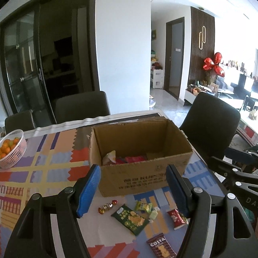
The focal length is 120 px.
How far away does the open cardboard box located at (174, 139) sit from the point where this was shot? Approximately 0.337 m.
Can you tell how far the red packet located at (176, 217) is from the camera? Approximately 0.230 m.
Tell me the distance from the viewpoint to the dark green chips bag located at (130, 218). Approximately 0.245 m.
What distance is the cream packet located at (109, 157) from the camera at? Approximately 0.368 m.
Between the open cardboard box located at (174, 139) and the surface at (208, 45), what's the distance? Approximately 2.732 m.
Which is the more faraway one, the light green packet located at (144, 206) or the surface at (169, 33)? The surface at (169, 33).
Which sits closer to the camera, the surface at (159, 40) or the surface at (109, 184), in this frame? The surface at (109, 184).
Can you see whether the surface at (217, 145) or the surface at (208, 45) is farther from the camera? The surface at (208, 45).
